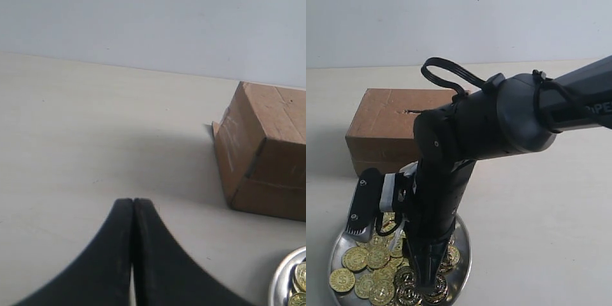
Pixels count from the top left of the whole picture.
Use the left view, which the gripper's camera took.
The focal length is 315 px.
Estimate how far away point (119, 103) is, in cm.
54.1
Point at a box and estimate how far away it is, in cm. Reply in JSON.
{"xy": [288, 153], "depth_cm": 31.5}
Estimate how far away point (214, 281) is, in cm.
6.8
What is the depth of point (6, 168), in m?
0.38
